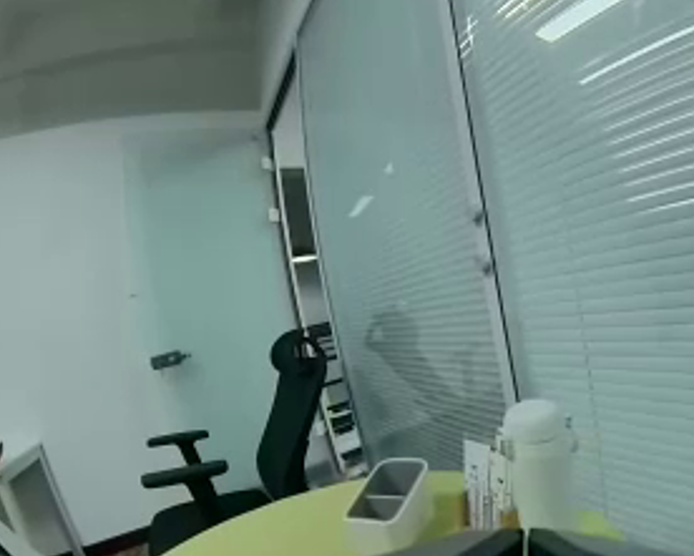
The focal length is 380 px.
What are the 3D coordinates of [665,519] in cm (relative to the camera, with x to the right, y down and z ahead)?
(40.5, 33.6, 32.2)

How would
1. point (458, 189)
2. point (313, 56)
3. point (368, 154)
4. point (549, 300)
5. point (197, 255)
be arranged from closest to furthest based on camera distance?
point (549, 300) < point (458, 189) < point (368, 154) < point (313, 56) < point (197, 255)

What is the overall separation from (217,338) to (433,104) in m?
1.66

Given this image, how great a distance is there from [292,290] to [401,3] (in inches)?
60.98

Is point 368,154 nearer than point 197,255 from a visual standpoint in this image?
Yes

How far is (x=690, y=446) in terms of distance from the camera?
0.30 m

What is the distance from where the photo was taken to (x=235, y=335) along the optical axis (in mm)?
2075

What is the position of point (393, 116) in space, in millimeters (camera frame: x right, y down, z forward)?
(88, -376, 898)

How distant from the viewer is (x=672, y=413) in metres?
0.32

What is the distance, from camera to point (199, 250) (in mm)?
2104

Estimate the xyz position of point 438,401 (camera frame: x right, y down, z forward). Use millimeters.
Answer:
(202, 291, 860)

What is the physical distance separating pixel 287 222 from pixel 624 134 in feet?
6.45

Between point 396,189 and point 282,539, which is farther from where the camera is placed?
point 396,189

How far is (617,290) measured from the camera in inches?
15.64

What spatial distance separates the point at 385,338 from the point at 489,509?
0.69 meters

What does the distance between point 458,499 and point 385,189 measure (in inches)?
28.37

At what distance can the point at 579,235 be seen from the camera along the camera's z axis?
449 millimetres

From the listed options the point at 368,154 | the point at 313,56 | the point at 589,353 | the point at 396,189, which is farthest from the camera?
the point at 313,56

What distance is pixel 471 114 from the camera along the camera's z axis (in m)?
0.64

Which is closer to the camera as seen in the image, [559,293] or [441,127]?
[559,293]

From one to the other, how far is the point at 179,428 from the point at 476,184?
1.89 metres

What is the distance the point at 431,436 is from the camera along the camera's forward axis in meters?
0.93

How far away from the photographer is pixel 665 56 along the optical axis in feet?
1.00
